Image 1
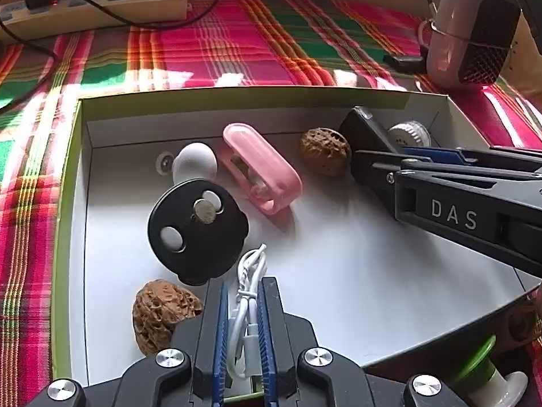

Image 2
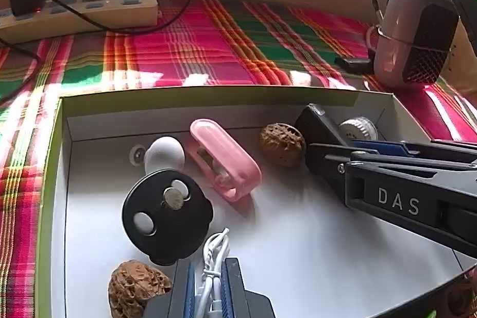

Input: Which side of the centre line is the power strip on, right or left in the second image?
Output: left
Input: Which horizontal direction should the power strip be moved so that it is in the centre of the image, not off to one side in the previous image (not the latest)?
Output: right
